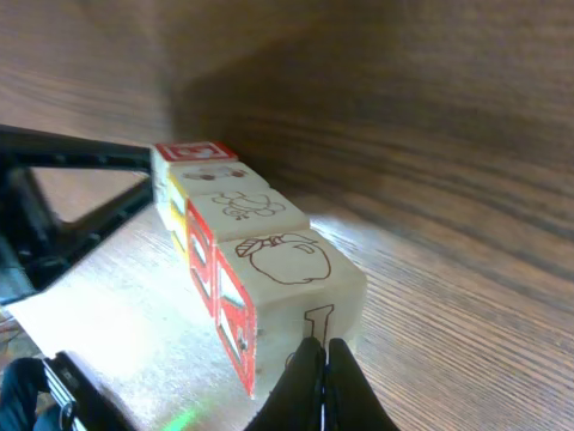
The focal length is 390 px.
Prompt: I'd like the distance from the camera to the spot at x=378, y=83. In inches, please.
Response: 5.0

Prompt: i need the depth for the spot at x=507, y=32
In inches, please.
Response: 3.8

Prompt: How much distance separates the camera from the spot at x=378, y=99? In inches, please.
Response: 5.0

Prompt: Depth of the spot at x=169, y=347 minus depth of the spot at x=366, y=101? In inches, please.
Response: 6.3

Prompt: camera to the spot at x=188, y=187 distance pls
In inches, please.
Response: 5.4

Prompt: From this vantage point, how far off is the spot at x=385, y=323? In inches, please.
Response: 5.8

